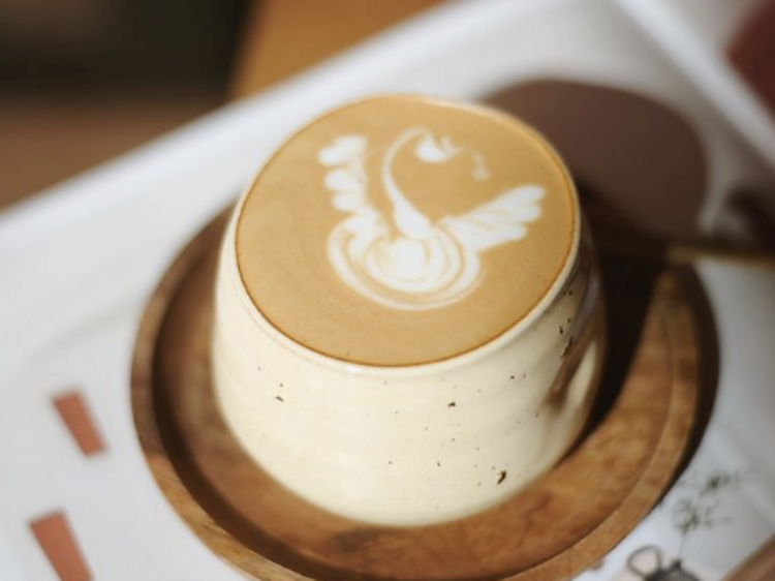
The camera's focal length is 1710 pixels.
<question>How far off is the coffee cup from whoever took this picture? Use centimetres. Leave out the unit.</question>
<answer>39.3</answer>
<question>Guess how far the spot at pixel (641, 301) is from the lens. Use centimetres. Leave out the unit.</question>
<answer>45.3</answer>
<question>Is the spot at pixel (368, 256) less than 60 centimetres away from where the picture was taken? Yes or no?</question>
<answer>Yes.</answer>
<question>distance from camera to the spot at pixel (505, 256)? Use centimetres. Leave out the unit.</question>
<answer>40.1</answer>
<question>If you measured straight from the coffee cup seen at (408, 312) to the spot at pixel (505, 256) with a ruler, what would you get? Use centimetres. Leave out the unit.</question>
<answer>2.7</answer>
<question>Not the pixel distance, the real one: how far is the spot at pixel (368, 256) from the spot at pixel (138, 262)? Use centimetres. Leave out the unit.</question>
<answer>9.8</answer>
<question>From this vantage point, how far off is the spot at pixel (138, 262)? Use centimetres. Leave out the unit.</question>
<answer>47.8</answer>
